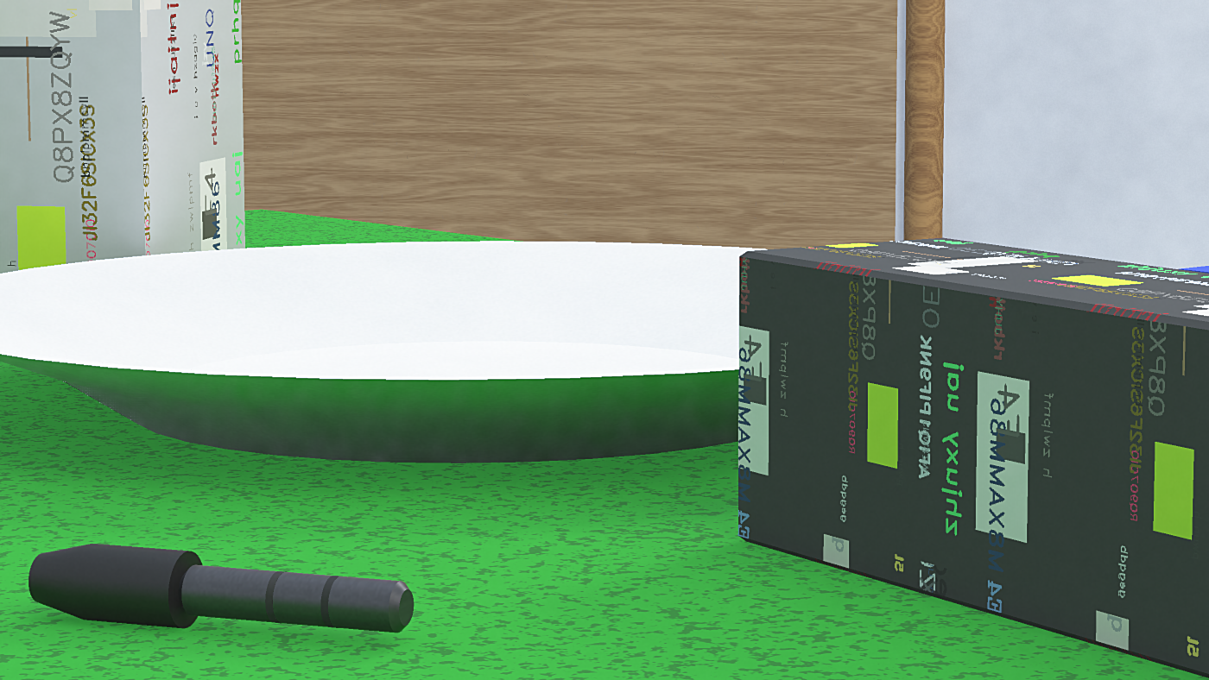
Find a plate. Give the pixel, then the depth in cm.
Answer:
[398, 335], 62.5 cm

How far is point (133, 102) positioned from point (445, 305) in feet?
0.253

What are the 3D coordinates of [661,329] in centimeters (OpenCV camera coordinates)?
(1.1, -0.2, 62.1)

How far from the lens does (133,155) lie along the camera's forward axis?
64.0 cm

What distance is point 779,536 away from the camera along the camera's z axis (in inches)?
16.95

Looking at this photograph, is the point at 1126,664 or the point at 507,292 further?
the point at 507,292

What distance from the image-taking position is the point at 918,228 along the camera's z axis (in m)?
2.190

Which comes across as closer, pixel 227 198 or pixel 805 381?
pixel 805 381

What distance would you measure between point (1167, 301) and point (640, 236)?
3788 millimetres

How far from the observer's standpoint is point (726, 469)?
1.637 ft

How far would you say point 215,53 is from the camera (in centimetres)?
68.1

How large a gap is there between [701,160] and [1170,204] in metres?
1.990

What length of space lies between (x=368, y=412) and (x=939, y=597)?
11.9cm

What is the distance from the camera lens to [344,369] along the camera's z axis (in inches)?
23.01

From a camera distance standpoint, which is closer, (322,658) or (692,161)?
(322,658)

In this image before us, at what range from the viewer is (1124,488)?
367 mm

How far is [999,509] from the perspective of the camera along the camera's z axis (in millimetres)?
388

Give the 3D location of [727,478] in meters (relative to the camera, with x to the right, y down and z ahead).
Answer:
(0.020, 0.022, 0.490)
